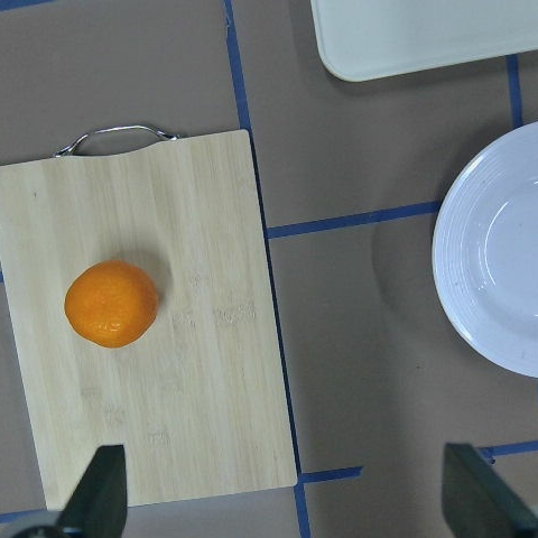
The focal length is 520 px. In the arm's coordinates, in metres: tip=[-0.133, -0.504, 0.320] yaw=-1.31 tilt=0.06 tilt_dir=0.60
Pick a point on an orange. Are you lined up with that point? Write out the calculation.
Orange: at (113, 299)
Where the gripper would land: (263, 313)
Gap right in the picture: about -0.119 m
Gap up in the picture: about 0.023 m
Picture right, in the arm's axes = (cos(yaw), sin(yaw)) = (cos(-1.31), sin(-1.31)) = (0.258, -0.966)
Picture up, in the arm's axes = (-sin(yaw), cos(yaw)) = (0.966, 0.258)
Move = gap right * picture right + gap up * picture up = -0.119 * (0.258, -0.966) + 0.023 * (0.966, 0.258) = (-0.008, 0.121) m
Target = tip + move = (-0.133, -0.504) + (-0.008, 0.121) = (-0.141, -0.383) m
Distance to move = sqrt((-0.008)^2 + 0.121^2) = 0.121 m
Lined up (within 0.02 m)? 0.121 >= 0.02, so no
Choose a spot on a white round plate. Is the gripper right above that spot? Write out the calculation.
White round plate: at (513, 235)
Where the gripper would land: (263, 313)
Gap right in the picture: about 0.228 m
Gap up in the picture: about 0.066 m
Picture right, in the arm's axes = (cos(yaw), sin(yaw)) = (cos(-1.31), sin(-1.31)) = (0.258, -0.966)
Picture up, in the arm's axes = (-sin(yaw), cos(yaw)) = (0.966, 0.258)
Move = gap right * picture right + gap up * picture up = 0.228 * (0.258, -0.966) + 0.066 * (0.966, 0.258) = (0.123, -0.203) m
Target = tip + move = (-0.133, -0.504) + (0.123, -0.203) = (-0.010, -0.707) m
Distance to move = sqrt(0.123^2 + (-0.203)^2) = 0.237 m
Lined up (within 0.02 m)? 0.237 >= 0.02, so no
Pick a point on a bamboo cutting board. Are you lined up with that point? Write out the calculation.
Bamboo cutting board: at (193, 398)
Where the gripper would land: (263, 313)
Gap right in the picture: about -0.068 m
Gap up in the picture: about -0.080 m
Picture right, in the arm's axes = (cos(yaw), sin(yaw)) = (cos(-1.31), sin(-1.31)) = (0.258, -0.966)
Picture up, in the arm's axes = (-sin(yaw), cos(yaw)) = (0.966, 0.258)
Move = gap right * picture right + gap up * picture up = -0.068 * (0.258, -0.966) + (-0.080) * (0.966, 0.258) = (-0.095, 0.045) m
Target = tip + move = (-0.133, -0.504) + (-0.095, 0.045) = (-0.228, -0.459) m
Distance to move = sqrt((-0.095)^2 + 0.045^2) = 0.105 m
Lined up (within 0.02 m)? 0.105 >= 0.02, so no
